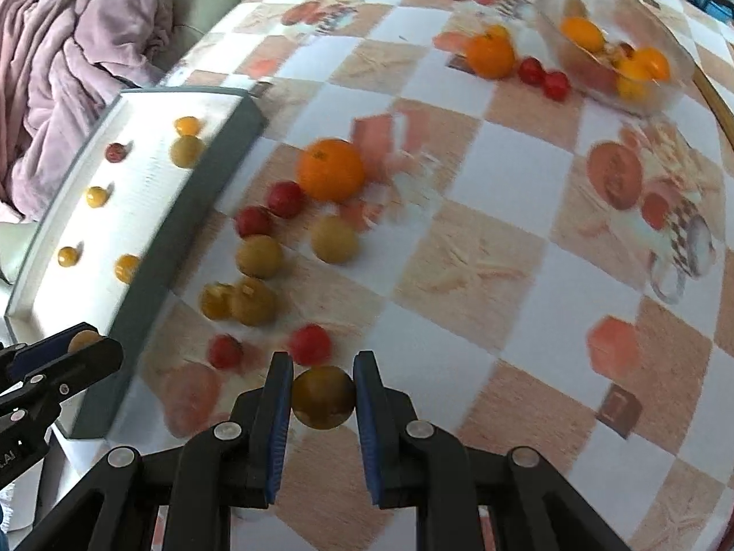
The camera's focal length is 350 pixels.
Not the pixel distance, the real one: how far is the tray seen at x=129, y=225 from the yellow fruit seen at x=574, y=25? 392 mm
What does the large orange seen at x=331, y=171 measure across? 38 mm
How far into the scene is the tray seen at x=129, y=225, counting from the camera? 271 mm
